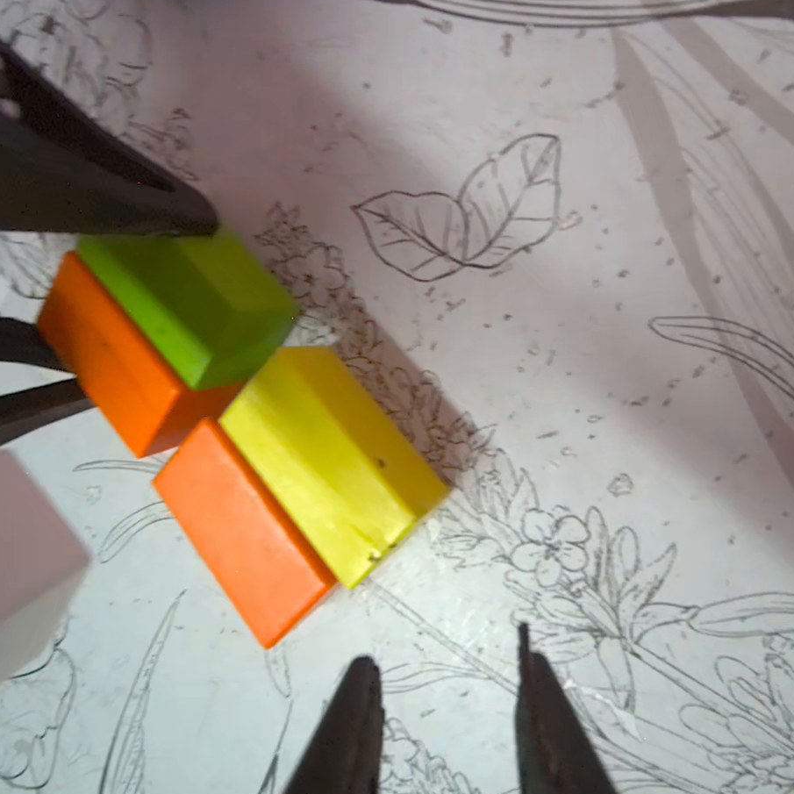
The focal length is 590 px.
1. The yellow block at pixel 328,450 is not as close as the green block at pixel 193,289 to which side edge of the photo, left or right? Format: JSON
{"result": "left"}
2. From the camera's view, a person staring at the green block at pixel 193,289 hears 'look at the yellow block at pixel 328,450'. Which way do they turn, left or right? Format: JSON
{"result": "right"}
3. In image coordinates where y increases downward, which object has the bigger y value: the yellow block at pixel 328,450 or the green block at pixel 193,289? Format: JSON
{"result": "the yellow block"}
